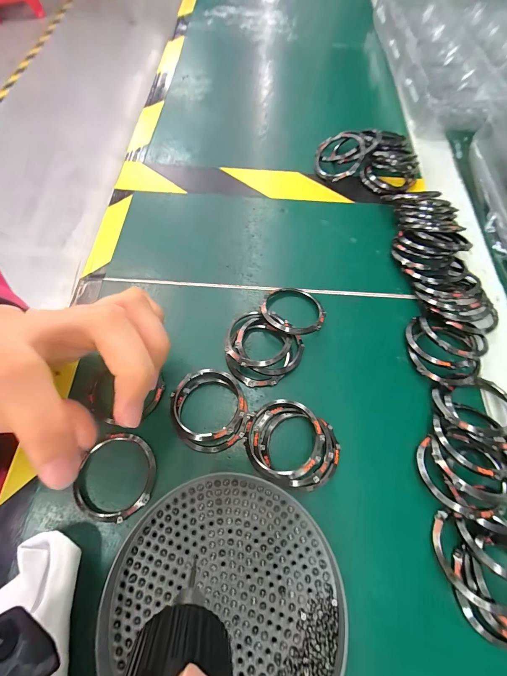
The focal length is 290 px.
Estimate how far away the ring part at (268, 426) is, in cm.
17.7
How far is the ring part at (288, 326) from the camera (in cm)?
21.5
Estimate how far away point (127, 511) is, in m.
0.168
